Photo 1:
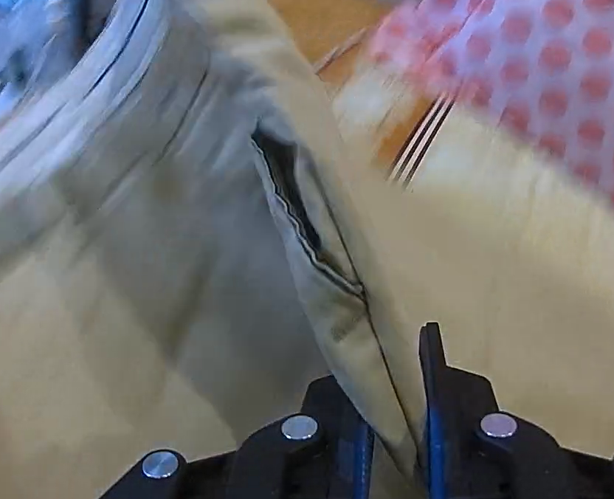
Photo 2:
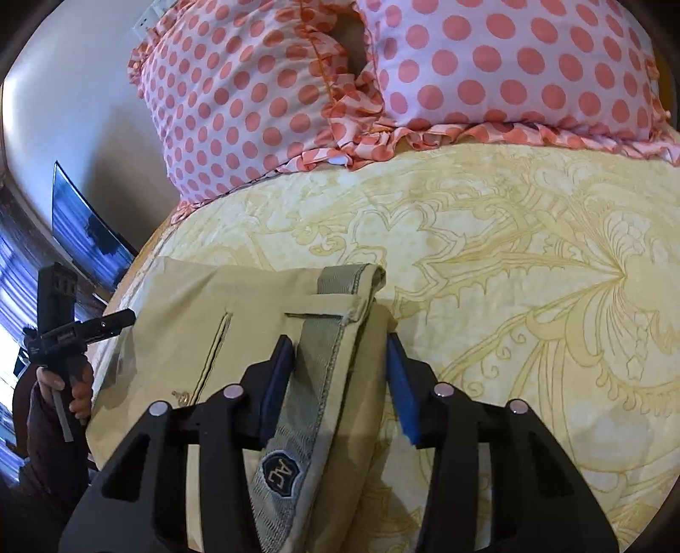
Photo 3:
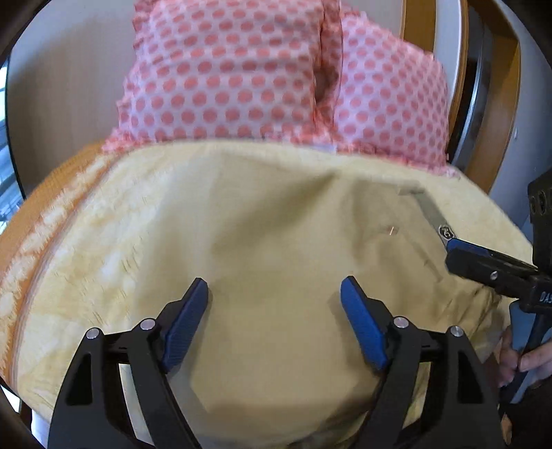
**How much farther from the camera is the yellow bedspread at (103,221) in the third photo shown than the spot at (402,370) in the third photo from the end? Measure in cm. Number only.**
9.6

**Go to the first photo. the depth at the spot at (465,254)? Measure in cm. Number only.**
27.2

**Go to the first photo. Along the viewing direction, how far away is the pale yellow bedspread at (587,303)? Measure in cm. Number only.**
27.7

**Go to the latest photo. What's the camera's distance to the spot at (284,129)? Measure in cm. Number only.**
40.4

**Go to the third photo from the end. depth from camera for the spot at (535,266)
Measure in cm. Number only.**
28.4

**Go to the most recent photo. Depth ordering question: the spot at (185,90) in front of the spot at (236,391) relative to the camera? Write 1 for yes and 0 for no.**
0

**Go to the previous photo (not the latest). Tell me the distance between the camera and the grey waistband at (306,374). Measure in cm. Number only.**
10.7

